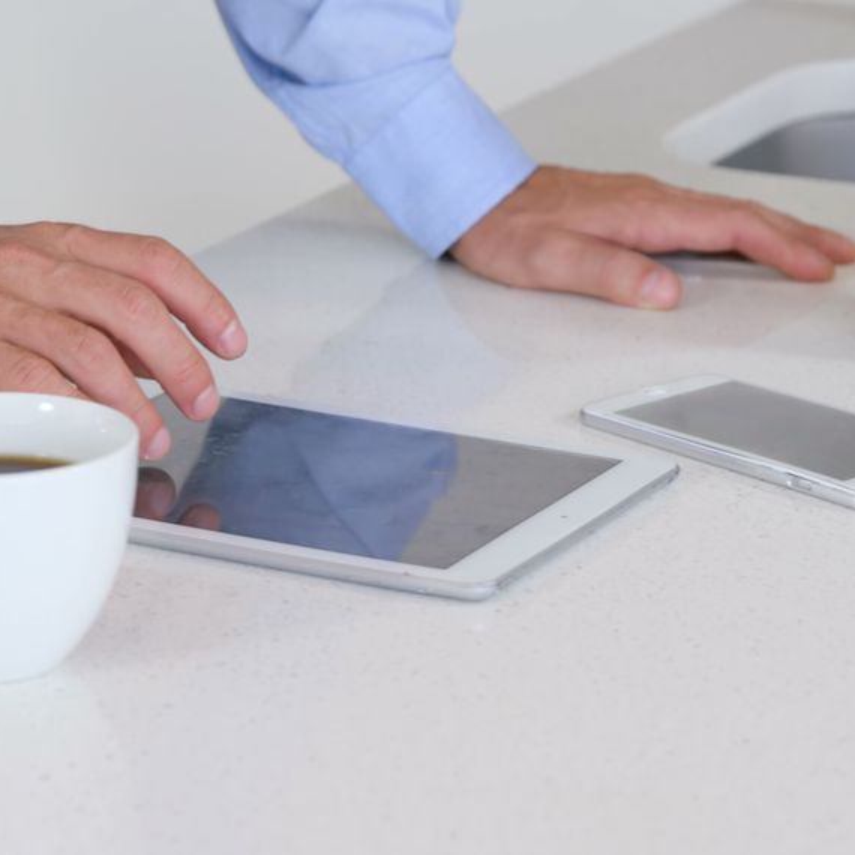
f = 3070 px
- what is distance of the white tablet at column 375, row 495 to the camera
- 106.8 centimetres.
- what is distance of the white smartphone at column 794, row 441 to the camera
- 111.6 centimetres.
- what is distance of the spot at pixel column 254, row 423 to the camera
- 114.2 centimetres.
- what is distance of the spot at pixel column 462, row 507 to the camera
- 105.7 centimetres.
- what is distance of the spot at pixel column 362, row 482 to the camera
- 108.1 centimetres.
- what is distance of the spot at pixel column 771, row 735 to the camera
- 91.5 centimetres.
